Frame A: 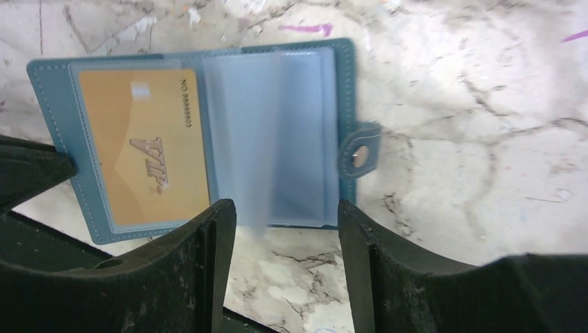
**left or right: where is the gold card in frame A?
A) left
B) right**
A)

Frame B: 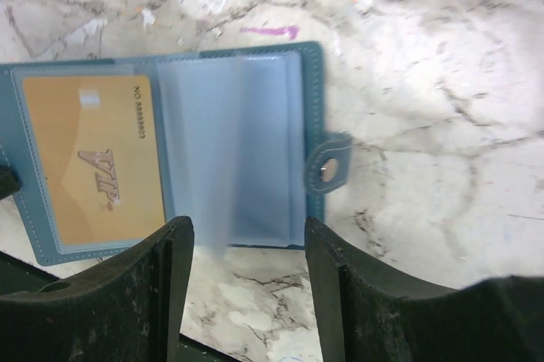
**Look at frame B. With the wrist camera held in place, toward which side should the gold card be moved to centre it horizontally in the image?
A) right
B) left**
A)

